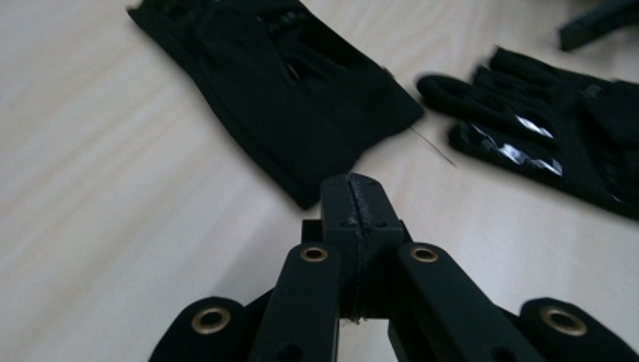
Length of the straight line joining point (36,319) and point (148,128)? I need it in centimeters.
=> It comes to 9.4 centimeters.
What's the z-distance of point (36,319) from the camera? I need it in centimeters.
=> Maybe 12.3 centimeters.
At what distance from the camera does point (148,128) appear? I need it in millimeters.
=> Its depth is about 169 millimeters.
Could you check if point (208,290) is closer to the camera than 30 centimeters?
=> Yes
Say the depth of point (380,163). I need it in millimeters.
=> I'd say 173 millimeters.
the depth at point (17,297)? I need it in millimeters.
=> About 126 millimeters.
